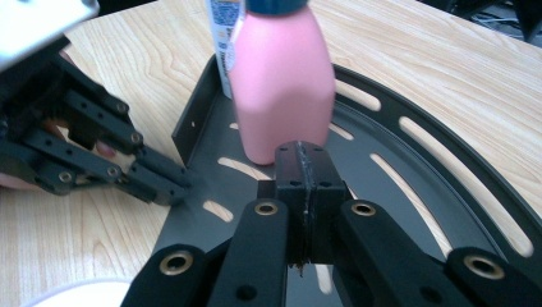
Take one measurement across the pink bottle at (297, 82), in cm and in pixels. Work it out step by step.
Physical span ~ 6.5 cm
Edges: (230, 82), (334, 82)
Apparent span = 334 - 230 = 104 px
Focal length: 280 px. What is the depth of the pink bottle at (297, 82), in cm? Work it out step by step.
Depth = focal length * physical span / apparent span = 280 * 6.5 / 104 = 17.5 cm
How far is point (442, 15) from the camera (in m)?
0.367
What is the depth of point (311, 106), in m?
0.176
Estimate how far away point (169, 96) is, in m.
0.284
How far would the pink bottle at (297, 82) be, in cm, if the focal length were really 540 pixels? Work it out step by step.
Depth = focal length * physical span / apparent span = 540 * 6.5 / 104 = 33.8 cm
